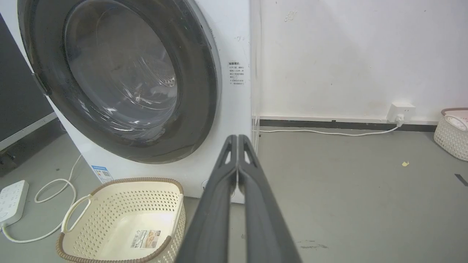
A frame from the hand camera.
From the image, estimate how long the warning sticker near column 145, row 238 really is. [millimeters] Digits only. 81
